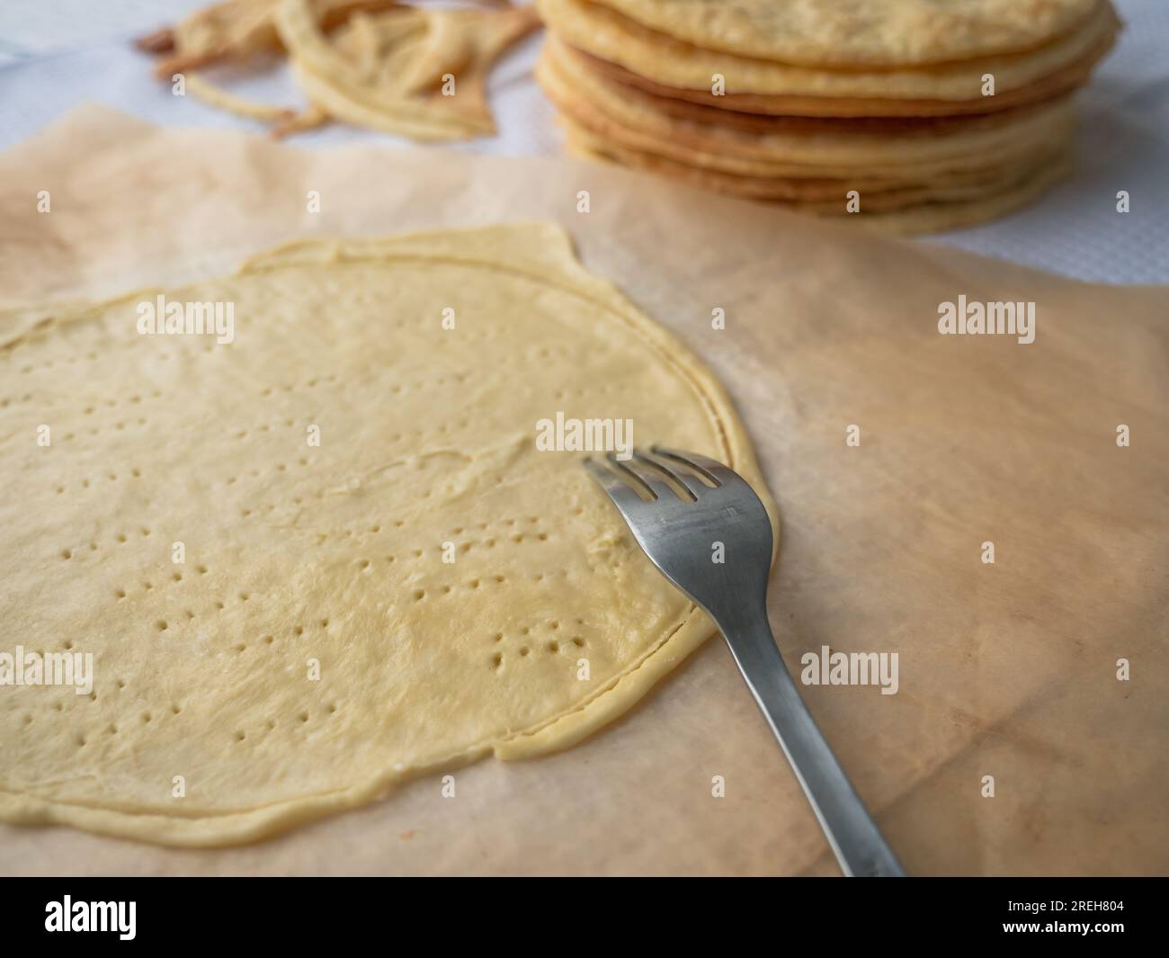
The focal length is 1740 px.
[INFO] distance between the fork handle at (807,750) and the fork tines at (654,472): 77 mm
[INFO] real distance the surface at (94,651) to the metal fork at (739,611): 112 mm
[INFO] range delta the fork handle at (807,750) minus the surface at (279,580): -48 mm
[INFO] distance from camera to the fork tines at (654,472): 327 mm
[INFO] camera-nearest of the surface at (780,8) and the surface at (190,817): the surface at (190,817)
